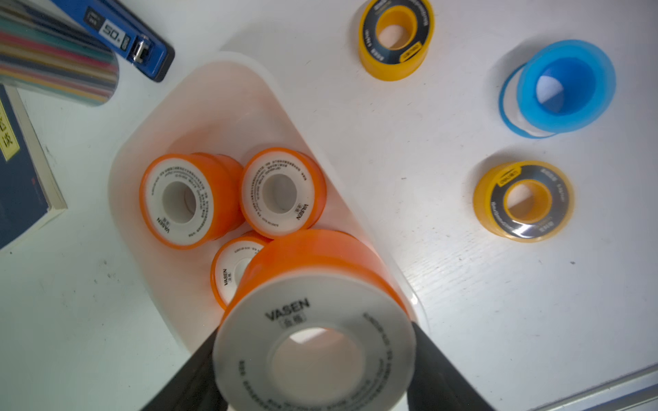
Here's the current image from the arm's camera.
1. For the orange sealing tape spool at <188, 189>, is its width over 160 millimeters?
No.
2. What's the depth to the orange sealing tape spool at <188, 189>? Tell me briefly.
The z-distance from the camera to the orange sealing tape spool at <188, 189> is 18.6 centimeters.
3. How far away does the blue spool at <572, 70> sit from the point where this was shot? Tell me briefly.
In camera coordinates, the blue spool at <572, 70> has a depth of 15.2 centimeters.
